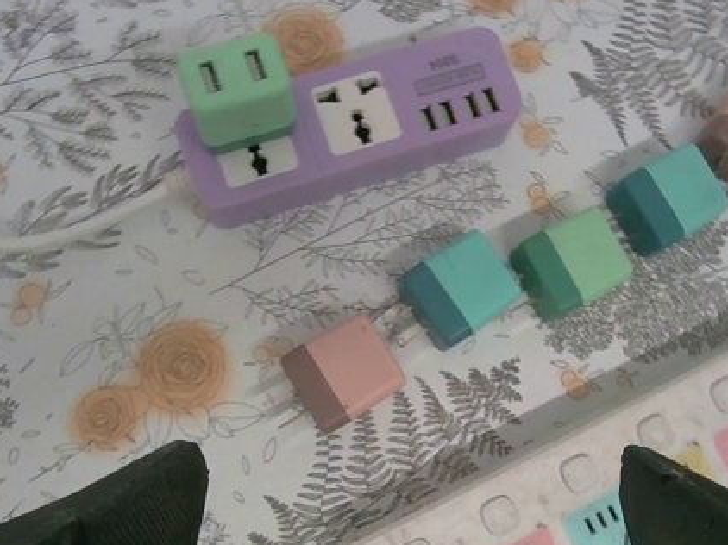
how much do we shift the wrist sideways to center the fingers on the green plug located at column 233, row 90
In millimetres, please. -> 69 to the left
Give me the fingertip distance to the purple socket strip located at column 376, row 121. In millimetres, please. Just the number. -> 210
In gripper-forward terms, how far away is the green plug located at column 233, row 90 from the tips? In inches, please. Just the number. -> 6.6
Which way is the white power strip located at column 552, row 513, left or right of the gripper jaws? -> right
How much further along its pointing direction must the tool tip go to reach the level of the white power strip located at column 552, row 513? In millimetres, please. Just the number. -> 69
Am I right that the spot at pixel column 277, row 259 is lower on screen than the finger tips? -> no
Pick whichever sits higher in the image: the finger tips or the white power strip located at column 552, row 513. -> the finger tips
